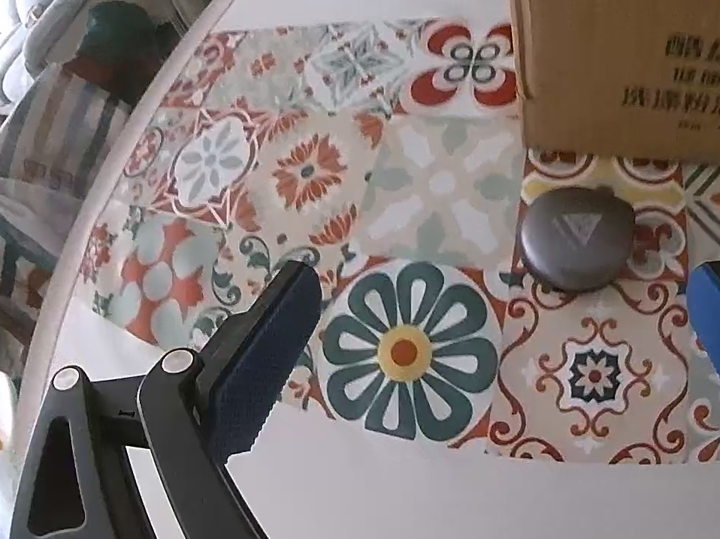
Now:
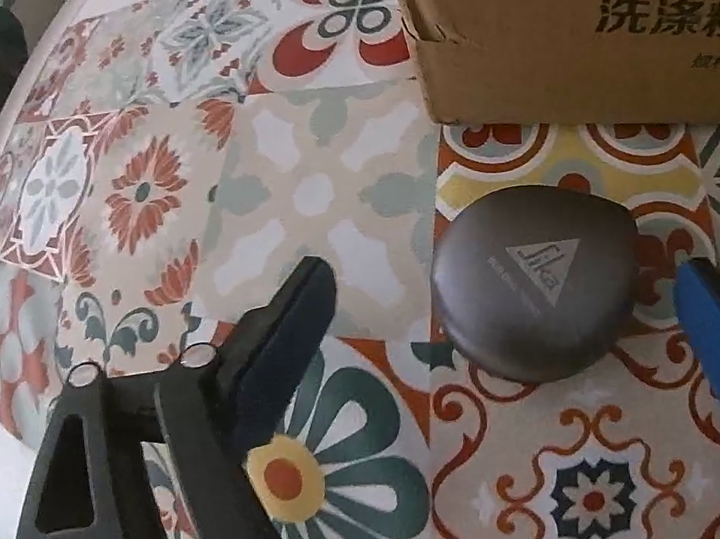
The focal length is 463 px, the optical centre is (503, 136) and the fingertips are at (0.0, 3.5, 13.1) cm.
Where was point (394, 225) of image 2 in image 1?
[494, 205]
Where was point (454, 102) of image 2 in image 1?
[538, 135]
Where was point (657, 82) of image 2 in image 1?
[658, 135]
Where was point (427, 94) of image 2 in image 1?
[523, 129]
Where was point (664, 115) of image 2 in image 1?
[665, 155]
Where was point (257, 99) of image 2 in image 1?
[400, 118]
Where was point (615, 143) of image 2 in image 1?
[632, 170]
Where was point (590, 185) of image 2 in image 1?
[614, 191]
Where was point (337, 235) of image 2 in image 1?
[457, 208]
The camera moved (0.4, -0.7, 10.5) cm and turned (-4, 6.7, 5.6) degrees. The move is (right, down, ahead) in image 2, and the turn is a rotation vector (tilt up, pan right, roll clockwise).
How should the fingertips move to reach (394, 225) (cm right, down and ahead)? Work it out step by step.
Same point in image 1: (494, 205)
Lens distortion: small
Without the rotation = (494, 205) rotated by (4, -6.7, -5.6) degrees = (445, 176)
Disparity in x = 445 - 394 = 51 px
Pixels from centre = 445 - 503 = -58 px
Depth = (focal length × move right - pixels from centre × move ahead) / disparity = (463 × 0.4 - (-58) × 10.5) / 51 = (185.2 - (-609)) / 51 = 794.2 / 51 = 15.6 cm
Right of the camera ≈ -3.8 cm
Down from the camera ≈ 3.1 cm
Offset = (right, down, depth) - fingertips = (-3.8, 3.1, 15.6) - (0.0, 3.5, 13.1) = (-3.8, -0.4, 2.5) cm
Between the fingers? no
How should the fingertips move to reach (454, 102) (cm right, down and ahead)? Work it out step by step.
Same point in image 1: (538, 135)
Lens distortion: small
Without the rotation = (538, 135) rotated by (4, -6.7, -5.6) degrees = (482, 102)
Disparity in x = 482 - 454 = 28 px
Pixels from centre = 482 - 503 = -21 px
Depth = (focal length × move right - pixels from centre × move ahead) / disparity = (463 × 0.4 - (-21) × 10.5) / 28 = (185.2 - (-220.5)) / 28 = 405.7 / 28 = 14.5 cm
Right of the camera = (x - centre x) × depth / focal length = (454 - 503) × 14.5 / 463 = -1.5 cm
Down from the camera = (y - centre y) × depth / focal length = (102 - 136) × 14.5 / 463 = -1.1 cm
Offset = (right, down, depth) - fingertips = (-1.5, -1.1, 14.5) - (0.0, 3.5, 13.1) = (-1.5, -4.6, 1.4) cm
Between the fingers? no
